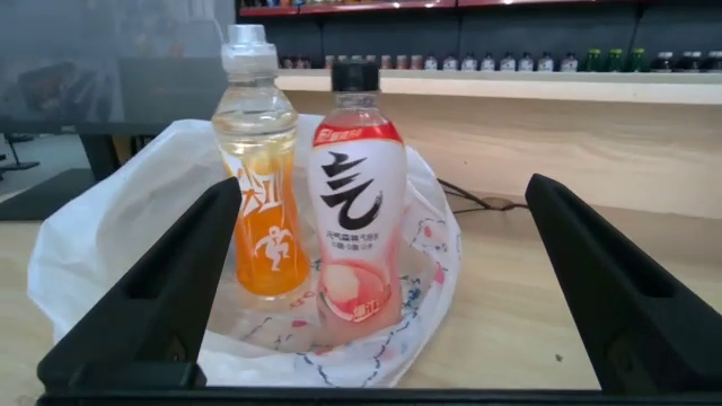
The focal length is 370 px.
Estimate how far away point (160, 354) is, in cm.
7.1
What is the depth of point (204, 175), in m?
0.343
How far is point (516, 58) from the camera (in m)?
1.802
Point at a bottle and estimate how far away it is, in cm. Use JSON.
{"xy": [357, 161], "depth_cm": 21.4}
